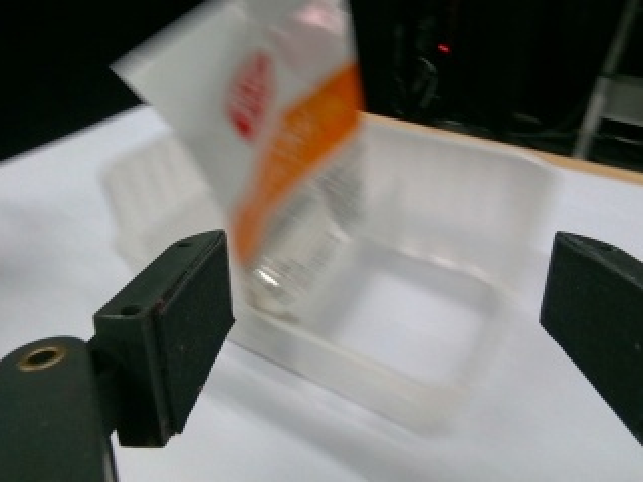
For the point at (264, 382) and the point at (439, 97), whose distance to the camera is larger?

the point at (439, 97)

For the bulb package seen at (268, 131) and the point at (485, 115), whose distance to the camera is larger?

the point at (485, 115)

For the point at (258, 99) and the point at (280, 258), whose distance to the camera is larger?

the point at (280, 258)

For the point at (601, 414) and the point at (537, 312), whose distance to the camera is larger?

the point at (537, 312)

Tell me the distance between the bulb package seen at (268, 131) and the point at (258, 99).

1.5 cm

